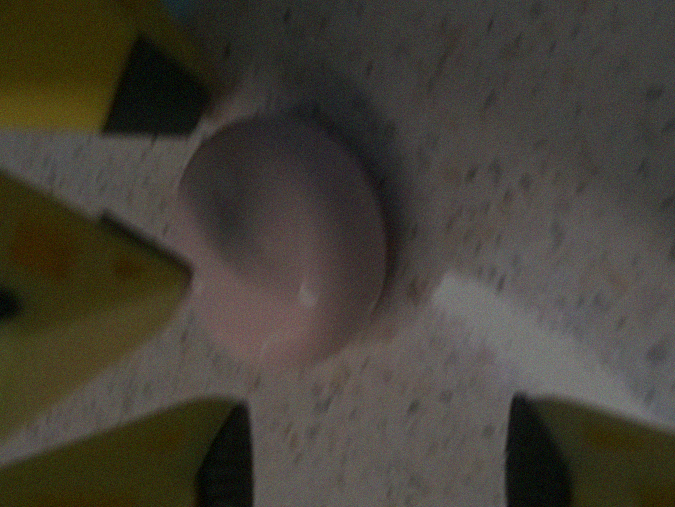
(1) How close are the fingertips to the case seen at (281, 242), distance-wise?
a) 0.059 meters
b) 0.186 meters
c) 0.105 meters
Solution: a) 0.059 meters
